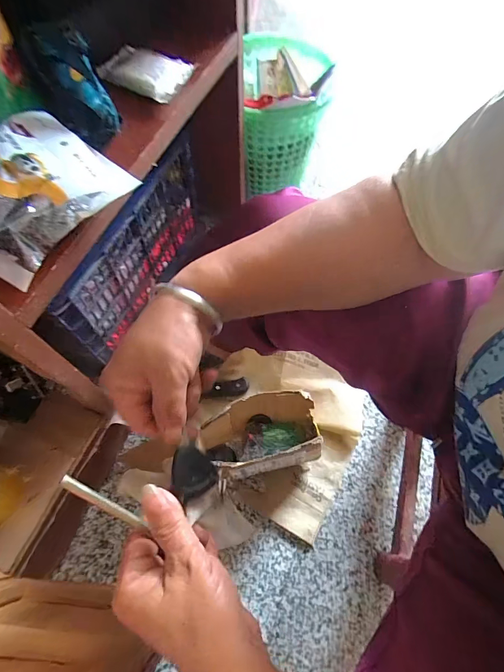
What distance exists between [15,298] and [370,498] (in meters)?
0.63

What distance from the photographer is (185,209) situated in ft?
2.67

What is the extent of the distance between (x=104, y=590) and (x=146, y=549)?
32.6 centimetres

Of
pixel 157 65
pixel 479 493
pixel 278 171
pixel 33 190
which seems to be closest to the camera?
pixel 479 493

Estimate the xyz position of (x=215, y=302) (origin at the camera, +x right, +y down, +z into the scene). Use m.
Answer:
(-0.027, -0.024, 0.264)

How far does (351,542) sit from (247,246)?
0.57 meters

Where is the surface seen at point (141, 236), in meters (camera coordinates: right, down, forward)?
(-0.210, -0.186, 0.681)

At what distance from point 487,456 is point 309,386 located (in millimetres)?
483

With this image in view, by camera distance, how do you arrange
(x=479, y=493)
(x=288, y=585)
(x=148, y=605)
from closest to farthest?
(x=148, y=605), (x=479, y=493), (x=288, y=585)

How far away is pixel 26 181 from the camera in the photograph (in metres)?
0.33

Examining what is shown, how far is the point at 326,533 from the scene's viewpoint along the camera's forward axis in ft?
1.99

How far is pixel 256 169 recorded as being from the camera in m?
0.87

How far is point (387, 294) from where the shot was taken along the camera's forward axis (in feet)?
0.99

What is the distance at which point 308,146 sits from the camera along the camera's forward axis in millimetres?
859

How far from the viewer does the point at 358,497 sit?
63.4 cm

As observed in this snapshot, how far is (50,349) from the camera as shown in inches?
15.58

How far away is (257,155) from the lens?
2.726 ft

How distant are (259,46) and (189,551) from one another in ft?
3.51

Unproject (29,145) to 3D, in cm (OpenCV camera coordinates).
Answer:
(-21.6, -18.4, 35.3)

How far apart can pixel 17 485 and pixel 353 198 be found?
562 millimetres

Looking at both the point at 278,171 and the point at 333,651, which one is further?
the point at 278,171

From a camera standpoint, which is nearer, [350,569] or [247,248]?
[247,248]

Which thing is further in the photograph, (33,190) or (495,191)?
(33,190)
